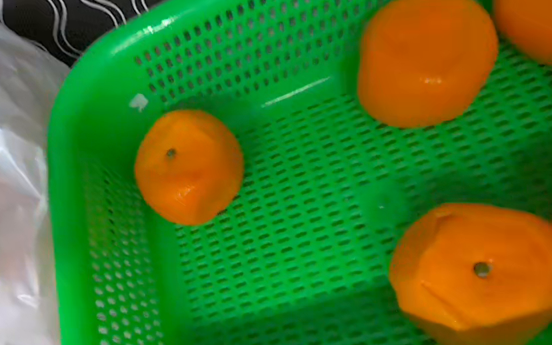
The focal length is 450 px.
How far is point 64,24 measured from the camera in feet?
1.34

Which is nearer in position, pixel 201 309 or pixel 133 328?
pixel 133 328

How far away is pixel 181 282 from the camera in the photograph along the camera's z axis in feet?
1.03

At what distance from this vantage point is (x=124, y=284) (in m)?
0.27

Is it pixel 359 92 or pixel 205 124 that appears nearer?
pixel 205 124

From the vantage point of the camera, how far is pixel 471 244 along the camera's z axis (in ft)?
0.82

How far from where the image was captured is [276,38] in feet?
1.08

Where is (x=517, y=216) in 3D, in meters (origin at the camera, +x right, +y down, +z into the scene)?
(0.109, 0.022, 0.256)

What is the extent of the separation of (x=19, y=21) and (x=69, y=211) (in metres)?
0.24

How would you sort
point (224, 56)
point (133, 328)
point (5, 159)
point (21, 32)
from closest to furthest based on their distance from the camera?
point (5, 159)
point (133, 328)
point (224, 56)
point (21, 32)

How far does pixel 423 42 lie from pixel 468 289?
13.8cm

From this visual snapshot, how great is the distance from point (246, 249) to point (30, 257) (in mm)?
148

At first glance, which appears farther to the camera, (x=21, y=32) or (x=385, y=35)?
(x=21, y=32)

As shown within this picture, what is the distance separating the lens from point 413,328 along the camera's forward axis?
28.7cm

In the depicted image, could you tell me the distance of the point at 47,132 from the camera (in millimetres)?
271

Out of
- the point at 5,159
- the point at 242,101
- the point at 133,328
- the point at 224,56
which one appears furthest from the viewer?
the point at 242,101

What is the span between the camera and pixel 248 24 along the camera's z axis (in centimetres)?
31.7

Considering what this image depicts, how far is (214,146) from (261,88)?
0.07 m

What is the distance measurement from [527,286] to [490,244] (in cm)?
2.2

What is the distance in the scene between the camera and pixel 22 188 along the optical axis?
0.790 ft

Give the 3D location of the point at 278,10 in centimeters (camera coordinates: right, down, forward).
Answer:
(-0.3, -9.6, 31.6)

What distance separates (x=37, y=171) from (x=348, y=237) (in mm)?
204

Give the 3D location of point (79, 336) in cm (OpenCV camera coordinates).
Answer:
(-10.4, 8.1, 21.6)
